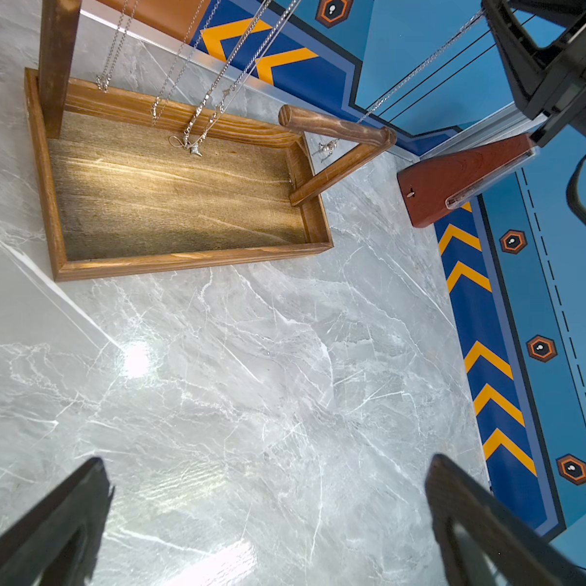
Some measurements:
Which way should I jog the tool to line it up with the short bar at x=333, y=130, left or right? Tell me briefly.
That's right.
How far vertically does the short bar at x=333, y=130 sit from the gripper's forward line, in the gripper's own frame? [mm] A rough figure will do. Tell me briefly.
Looks like 74 mm up.
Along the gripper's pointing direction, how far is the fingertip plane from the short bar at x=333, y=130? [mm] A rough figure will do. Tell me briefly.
243 mm in the pointing direction.
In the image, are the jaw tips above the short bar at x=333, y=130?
No.
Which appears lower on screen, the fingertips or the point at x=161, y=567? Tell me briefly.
The point at x=161, y=567 is lower in the shot.
